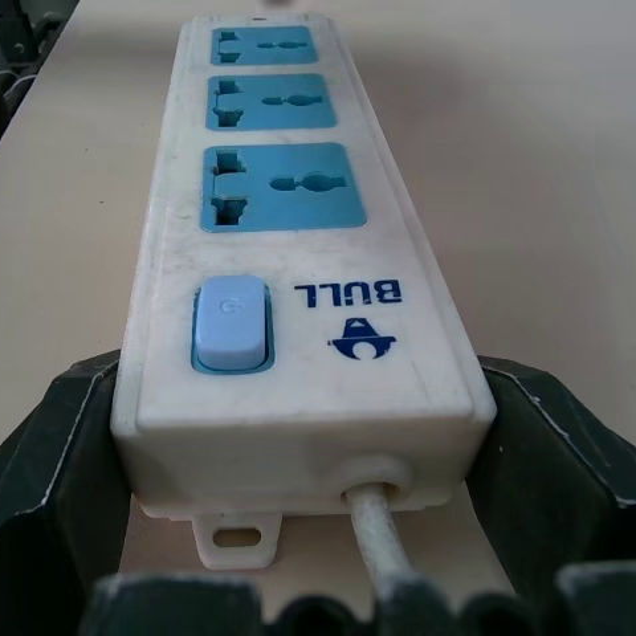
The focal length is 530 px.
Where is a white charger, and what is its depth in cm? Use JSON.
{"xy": [301, 371], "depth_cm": 7.5}
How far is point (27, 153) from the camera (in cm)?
18.7
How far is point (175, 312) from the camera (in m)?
0.08
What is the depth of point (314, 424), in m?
0.07
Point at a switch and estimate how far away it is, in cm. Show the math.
Position in the image: (231, 330)
Endpoints: (195, 323), (266, 323)
Apparent span = 266 - 195 = 71 px
Physical span ≈ 1.0 cm
Distance from the camera = focal length × physical span / apparent span = 530 × 1.0 / 71 = 7.5 cm
